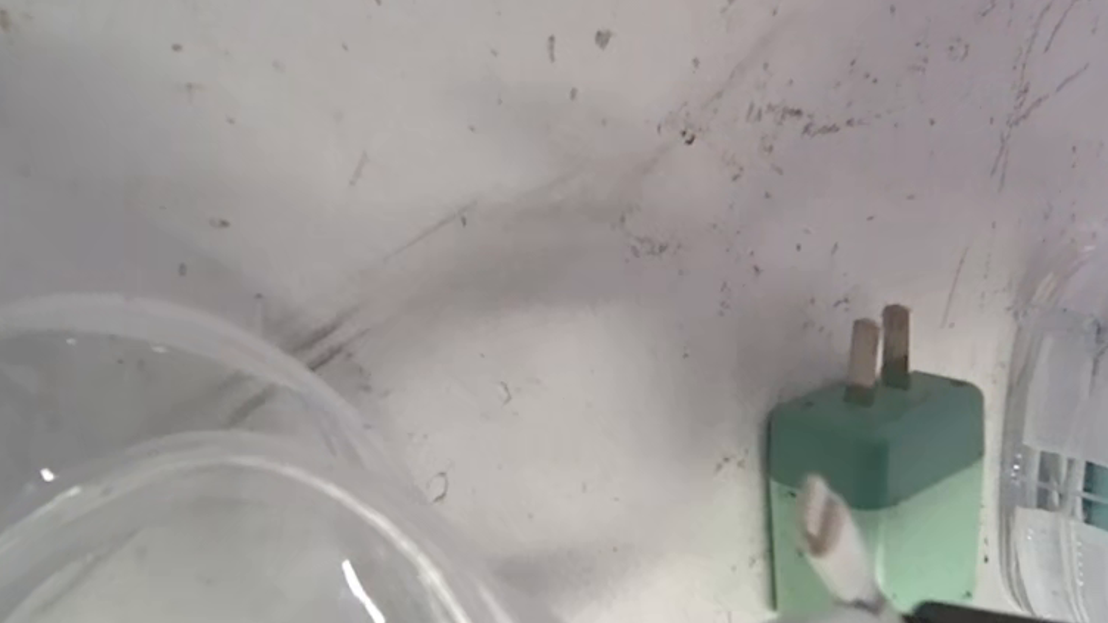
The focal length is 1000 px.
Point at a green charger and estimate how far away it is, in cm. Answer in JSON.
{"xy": [884, 429], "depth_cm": 18.7}
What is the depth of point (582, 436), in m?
0.171
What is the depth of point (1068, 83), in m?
0.261
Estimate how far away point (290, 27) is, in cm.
13.0
